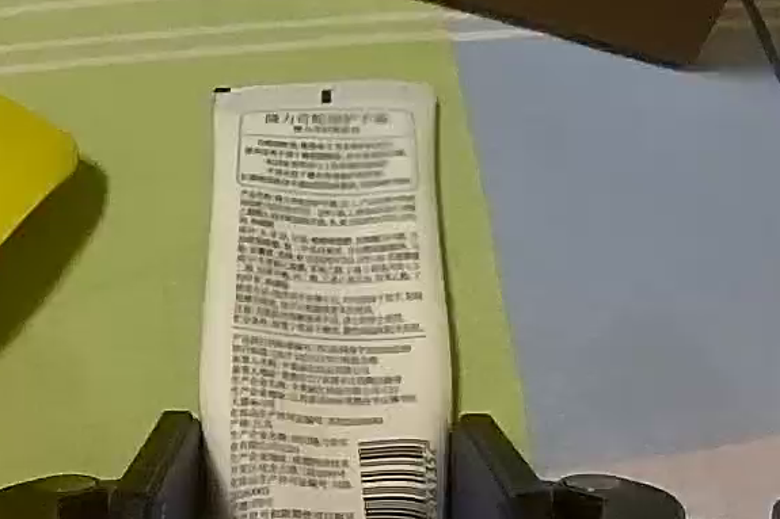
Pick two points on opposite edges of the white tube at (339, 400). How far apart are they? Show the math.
Physical size ≈ 3.8 cm
Opposite edges: (200, 400), (455, 400)
Size in pixels = 455 - 200 = 255 px
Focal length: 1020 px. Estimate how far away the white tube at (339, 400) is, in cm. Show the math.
Depth = focal length * physical size / size in pixels = 1020 * 3.8 / 255 = 15.2 cm
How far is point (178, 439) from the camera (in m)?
0.133
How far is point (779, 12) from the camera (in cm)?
22.6
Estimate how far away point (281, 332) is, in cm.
15.3
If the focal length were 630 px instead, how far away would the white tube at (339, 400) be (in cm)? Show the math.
Depth = focal length * physical size / size in pixels = 630 * 3.8 / 255 = 9.4 cm
